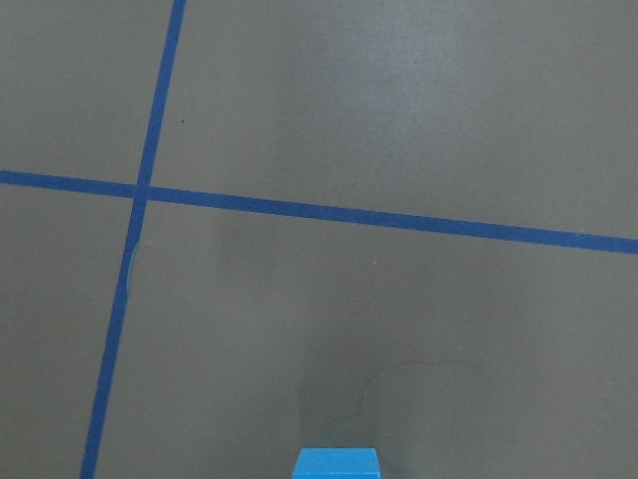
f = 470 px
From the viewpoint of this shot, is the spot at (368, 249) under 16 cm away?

no

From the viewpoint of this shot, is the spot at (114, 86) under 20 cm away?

no

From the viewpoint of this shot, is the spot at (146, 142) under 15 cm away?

no

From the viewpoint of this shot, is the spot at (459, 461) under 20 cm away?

no

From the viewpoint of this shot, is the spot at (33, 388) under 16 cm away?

no

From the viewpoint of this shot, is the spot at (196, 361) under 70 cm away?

yes

